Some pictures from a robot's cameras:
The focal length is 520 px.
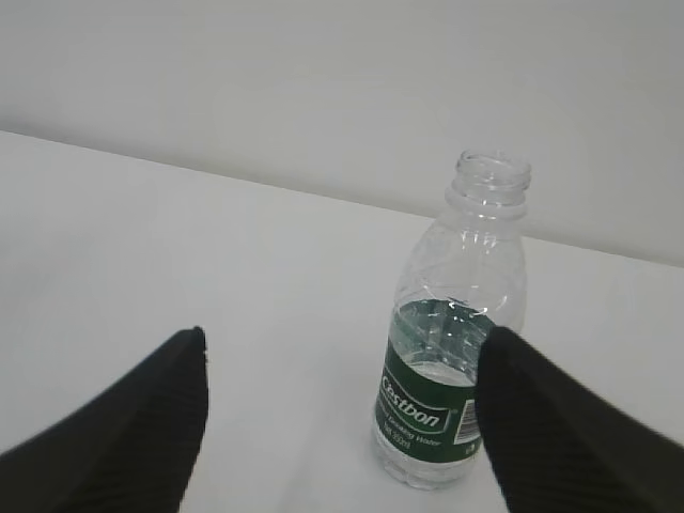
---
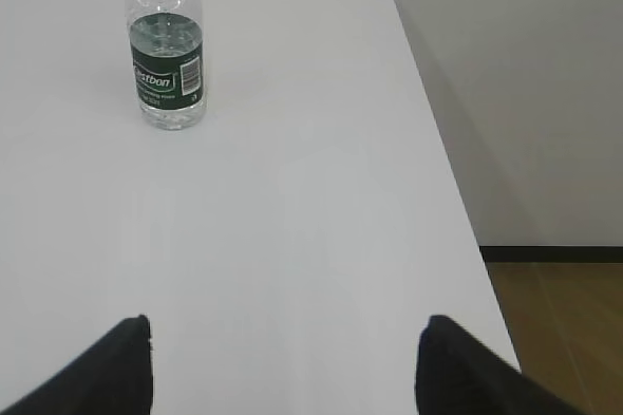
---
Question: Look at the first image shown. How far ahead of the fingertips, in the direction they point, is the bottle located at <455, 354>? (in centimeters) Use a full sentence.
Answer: Along the tool axis, the bottle located at <455, 354> sits beyond the tool tip by 8.1 cm.

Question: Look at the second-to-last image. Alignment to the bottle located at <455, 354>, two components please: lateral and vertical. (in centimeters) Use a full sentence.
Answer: The in-plane displacement between the gripper axis and the bottle located at <455, 354> amounts to 5.0 cm to the right and 6.4 cm down.

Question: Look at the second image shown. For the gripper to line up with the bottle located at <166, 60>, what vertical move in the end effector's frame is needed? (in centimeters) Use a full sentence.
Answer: In the end effector frame, the vertical misalignment between the approach axis and the bottle located at <166, 60> is 2.3 cm up.

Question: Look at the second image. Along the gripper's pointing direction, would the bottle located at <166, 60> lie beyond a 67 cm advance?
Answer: no

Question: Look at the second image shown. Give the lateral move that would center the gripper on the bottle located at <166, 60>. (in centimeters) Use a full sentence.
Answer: Measured left/right from the fingertips, the bottle located at <166, 60> sits 8.2 cm to the left.

